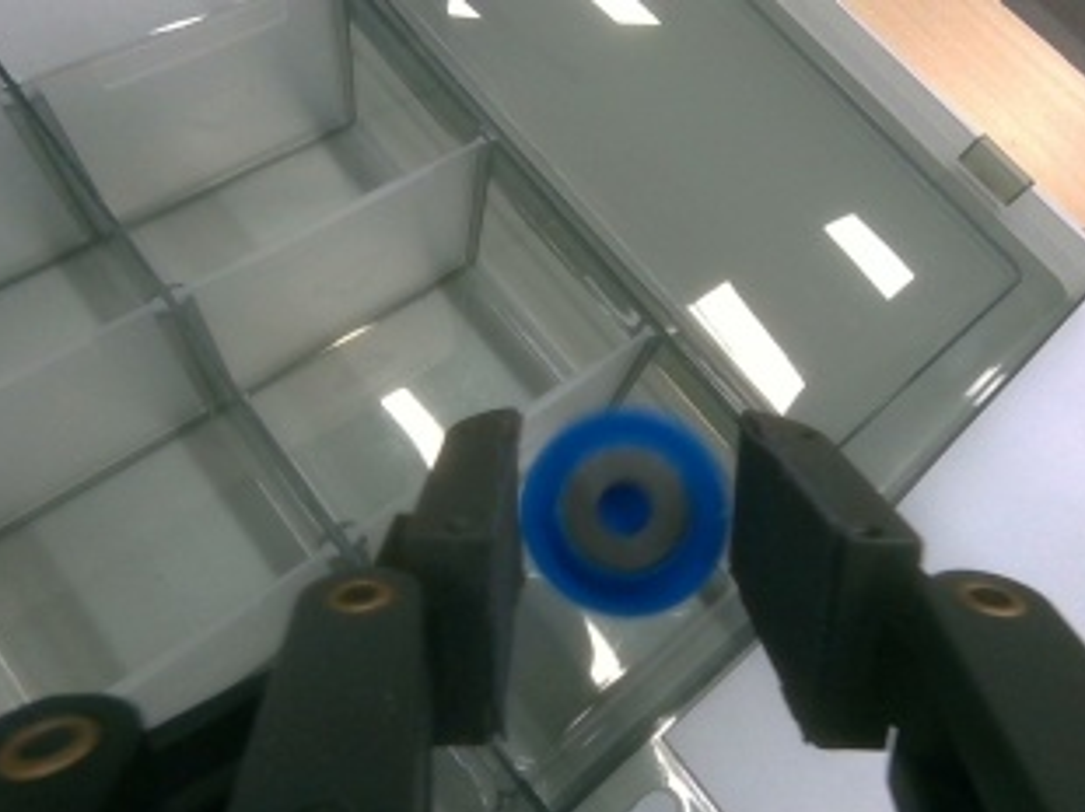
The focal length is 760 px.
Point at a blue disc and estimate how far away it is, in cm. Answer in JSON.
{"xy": [617, 589], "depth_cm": 9.4}
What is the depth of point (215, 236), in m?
0.167
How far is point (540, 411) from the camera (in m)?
0.114
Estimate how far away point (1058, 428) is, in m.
0.190
